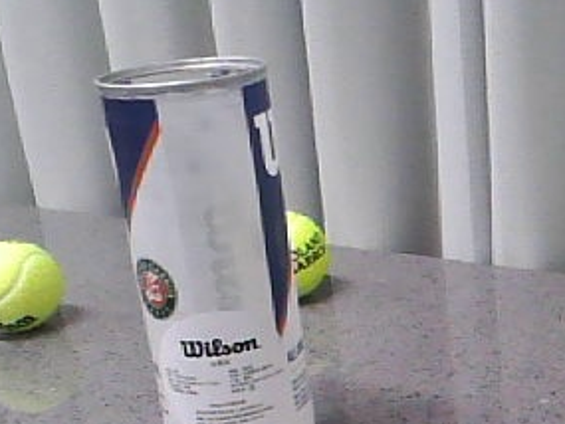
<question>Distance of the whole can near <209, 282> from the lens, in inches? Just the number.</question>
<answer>17.5</answer>
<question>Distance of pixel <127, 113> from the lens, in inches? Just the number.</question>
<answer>16.6</answer>
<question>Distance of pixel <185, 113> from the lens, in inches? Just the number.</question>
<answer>16.5</answer>
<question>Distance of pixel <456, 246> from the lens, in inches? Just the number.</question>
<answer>31.0</answer>
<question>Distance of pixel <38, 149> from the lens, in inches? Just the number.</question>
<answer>41.8</answer>
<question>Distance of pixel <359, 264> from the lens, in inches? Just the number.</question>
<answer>31.9</answer>
